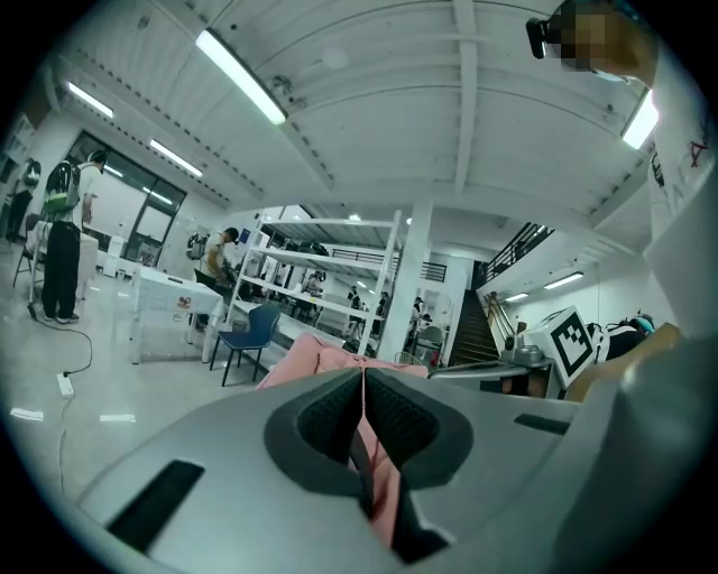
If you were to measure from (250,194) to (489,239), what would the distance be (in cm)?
798.7

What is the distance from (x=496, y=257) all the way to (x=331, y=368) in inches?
274.73

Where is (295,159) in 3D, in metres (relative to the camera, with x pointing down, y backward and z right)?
(-1.955, -2.188, -1.046)

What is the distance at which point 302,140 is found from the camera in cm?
176.5

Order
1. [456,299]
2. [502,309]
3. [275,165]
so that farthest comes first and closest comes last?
[502,309] → [456,299] → [275,165]

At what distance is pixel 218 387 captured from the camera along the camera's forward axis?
1134mm

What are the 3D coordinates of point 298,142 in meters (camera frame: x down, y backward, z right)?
(-1.836, -1.732, -0.822)

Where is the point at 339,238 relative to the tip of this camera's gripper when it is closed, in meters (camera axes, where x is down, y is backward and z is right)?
(-0.685, -2.117, -0.324)

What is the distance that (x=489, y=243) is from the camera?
575.0cm

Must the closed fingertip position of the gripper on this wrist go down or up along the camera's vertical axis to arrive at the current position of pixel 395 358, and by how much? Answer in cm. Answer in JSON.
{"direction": "down", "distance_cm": 73.7}

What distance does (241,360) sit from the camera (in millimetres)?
1760

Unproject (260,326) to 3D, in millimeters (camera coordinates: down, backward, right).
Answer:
(449, -1630, -1091)

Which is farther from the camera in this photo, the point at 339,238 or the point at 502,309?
the point at 502,309

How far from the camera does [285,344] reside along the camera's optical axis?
95.75 inches

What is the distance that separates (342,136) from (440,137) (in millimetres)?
1133

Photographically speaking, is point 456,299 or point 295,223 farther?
point 456,299

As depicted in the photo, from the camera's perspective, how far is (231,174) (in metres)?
2.526

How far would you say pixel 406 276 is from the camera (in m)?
1.866

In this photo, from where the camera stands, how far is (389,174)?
215.0 cm

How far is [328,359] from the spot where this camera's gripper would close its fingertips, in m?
0.707

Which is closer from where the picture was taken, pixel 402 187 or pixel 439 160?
pixel 439 160

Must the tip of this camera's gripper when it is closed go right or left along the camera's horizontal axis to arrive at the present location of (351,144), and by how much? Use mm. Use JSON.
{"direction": "left", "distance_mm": 148}

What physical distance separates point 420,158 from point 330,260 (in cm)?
166.0

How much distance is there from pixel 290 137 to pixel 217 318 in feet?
7.352

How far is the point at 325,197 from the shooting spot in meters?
2.725

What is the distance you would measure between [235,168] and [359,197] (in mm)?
2672

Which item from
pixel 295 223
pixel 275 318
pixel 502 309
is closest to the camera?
pixel 275 318
